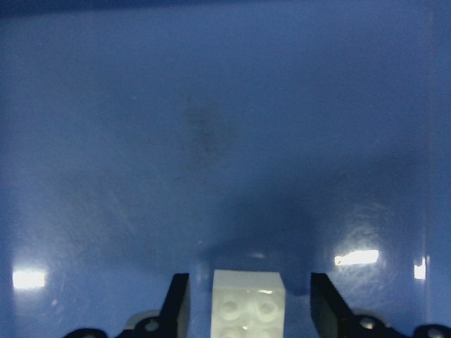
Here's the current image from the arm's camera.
the block horizontal offset from tool tip (centimeters) ... 0.3 left
